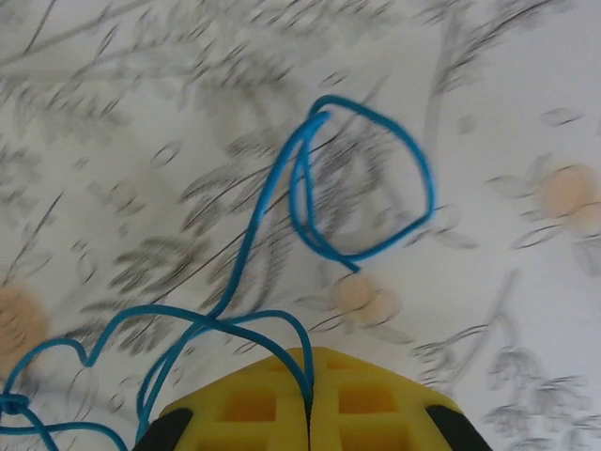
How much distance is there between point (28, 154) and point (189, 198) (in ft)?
0.15

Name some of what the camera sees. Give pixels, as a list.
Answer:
- blue cable (427, 187)

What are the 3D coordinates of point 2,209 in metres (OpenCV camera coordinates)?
(-0.084, -0.005, 0.102)

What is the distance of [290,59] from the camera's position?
89mm

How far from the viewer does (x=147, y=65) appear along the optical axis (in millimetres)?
92

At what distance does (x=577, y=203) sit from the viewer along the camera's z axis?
9.0 centimetres

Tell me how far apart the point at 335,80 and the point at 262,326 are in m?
0.07

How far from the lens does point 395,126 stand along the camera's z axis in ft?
0.30

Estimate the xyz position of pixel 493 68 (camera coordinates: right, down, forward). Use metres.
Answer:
(0.045, -0.037, 0.086)

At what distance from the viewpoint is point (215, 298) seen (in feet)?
0.33

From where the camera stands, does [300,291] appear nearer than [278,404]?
No

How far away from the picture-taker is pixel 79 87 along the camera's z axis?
0.310 feet

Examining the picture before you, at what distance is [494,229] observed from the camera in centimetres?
9.2

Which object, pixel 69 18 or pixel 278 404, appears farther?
pixel 69 18

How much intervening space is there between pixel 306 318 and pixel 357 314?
1.4 centimetres

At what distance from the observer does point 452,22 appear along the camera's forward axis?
3.36 inches

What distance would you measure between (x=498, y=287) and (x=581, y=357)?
1.16 inches
